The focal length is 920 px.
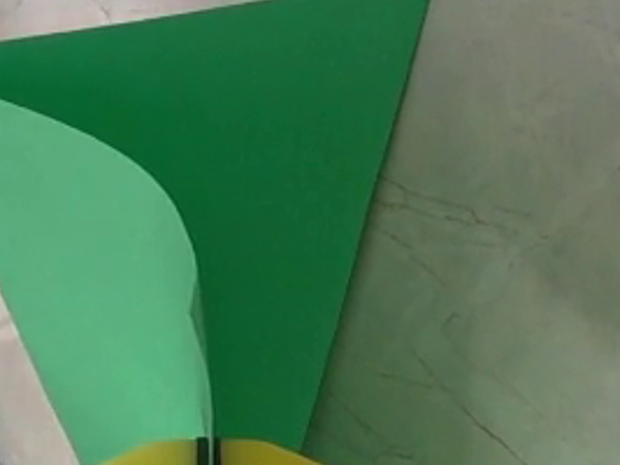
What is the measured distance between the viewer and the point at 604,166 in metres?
0.101

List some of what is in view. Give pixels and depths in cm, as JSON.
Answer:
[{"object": "sheet", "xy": [277, 191], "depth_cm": 11.5}]

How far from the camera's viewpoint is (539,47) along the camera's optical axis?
0.103 meters

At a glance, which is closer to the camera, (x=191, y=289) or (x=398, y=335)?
(x=191, y=289)

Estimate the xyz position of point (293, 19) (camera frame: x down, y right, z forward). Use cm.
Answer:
(-2.6, -0.2, 10.9)

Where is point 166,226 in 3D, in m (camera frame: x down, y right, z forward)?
(-0.001, -0.017, 0.109)

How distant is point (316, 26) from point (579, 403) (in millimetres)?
54

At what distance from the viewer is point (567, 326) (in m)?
0.112

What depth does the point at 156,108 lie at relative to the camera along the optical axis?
0.347 feet

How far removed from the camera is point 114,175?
0.108 m

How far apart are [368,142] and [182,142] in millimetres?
27

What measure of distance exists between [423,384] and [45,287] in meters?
0.059

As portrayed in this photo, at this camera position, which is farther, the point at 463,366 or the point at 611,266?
the point at 463,366

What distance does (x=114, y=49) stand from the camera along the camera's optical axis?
0.351 ft

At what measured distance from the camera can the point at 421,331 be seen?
13.4cm

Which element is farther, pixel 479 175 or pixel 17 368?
pixel 17 368

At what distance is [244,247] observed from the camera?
115 millimetres

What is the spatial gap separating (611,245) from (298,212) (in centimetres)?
3.7
